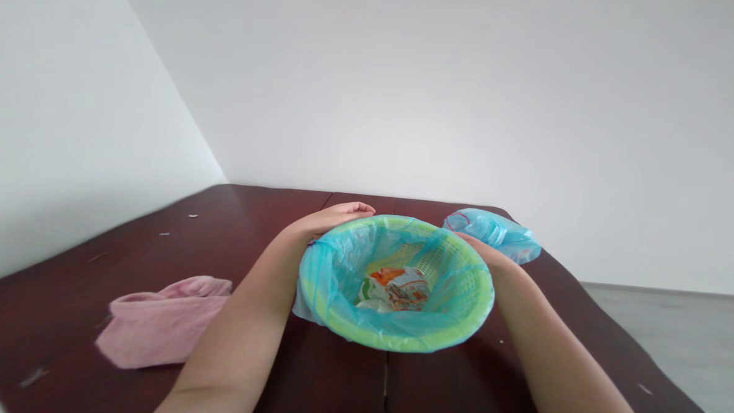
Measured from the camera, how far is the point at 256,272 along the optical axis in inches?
12.08

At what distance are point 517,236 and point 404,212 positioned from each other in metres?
0.41

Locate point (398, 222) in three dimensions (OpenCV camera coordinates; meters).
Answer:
(0.061, 0.041, 0.372)

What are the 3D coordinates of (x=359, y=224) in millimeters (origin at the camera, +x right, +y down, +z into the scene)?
(-14, 44, 363)

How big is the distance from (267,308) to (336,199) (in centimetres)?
63.9

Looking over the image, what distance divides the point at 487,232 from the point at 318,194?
0.70 meters

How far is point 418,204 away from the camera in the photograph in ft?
2.65

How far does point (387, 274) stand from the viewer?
0.33 metres

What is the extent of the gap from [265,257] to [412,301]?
261 mm

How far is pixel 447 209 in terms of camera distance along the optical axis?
0.82 m

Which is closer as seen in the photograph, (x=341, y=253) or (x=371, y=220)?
(x=341, y=253)

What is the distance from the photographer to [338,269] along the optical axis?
1.043 feet

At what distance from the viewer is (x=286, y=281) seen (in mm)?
319

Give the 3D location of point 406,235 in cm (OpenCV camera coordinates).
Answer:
(7.9, 7.6, 37.4)

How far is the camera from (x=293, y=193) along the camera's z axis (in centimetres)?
90.4

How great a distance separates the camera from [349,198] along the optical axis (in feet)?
2.84

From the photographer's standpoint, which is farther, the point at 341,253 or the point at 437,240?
the point at 437,240

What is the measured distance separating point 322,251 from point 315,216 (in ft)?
0.31

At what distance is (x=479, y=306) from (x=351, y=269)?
0.19 metres

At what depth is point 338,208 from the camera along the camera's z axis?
38.5 cm
